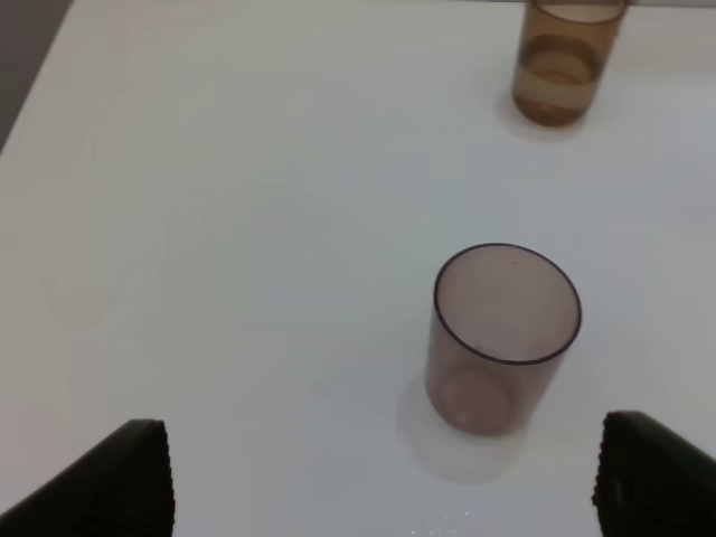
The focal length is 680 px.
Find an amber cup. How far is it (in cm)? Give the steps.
Pixel: (567, 34)
Opposite edges: (518, 52), (604, 66)
Apparent size = sqrt((604 - 518)**2 + (66 - 52)**2) = 87 px
Real size ~ 6.0 cm
Depth = focal length * real size / apparent size = 680 * 6.0 / 87 = 46.9 cm
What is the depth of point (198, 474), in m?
0.340
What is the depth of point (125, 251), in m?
0.431
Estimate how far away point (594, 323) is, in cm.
40.2
